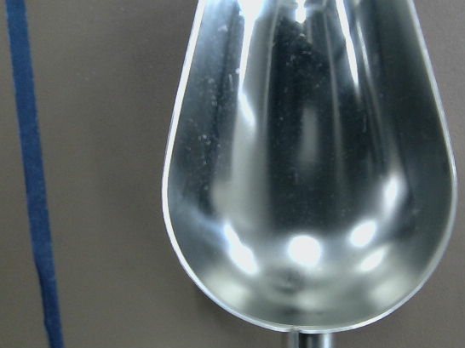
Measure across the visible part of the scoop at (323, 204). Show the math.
Real span ≈ 11.3 cm
Endpoints: (163, 204), (454, 204)
Span in pixels = 454 − 163 = 291 px
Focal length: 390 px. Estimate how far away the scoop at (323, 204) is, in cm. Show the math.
Depth = focal length × real span / span in pixels = 390 × 11.3 / 291 = 15.1 cm
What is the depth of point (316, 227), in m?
0.16
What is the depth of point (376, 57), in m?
0.16
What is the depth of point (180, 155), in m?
0.15
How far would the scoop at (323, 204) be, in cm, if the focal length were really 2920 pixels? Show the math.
Depth = focal length × real span / span in pixels = 2920 × 11.3 / 291 = 113.4 cm
